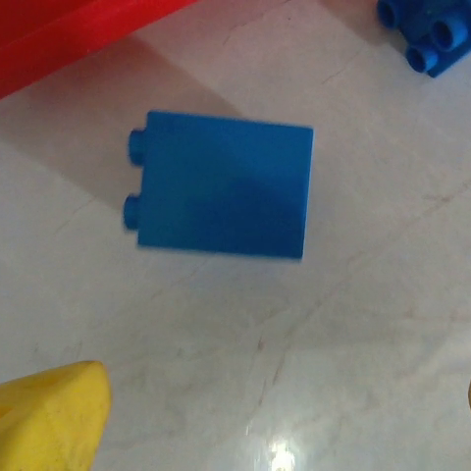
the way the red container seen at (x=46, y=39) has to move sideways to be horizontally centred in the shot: right.
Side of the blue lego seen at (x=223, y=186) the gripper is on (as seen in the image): right
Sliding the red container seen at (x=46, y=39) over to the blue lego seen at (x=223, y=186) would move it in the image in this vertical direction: down.
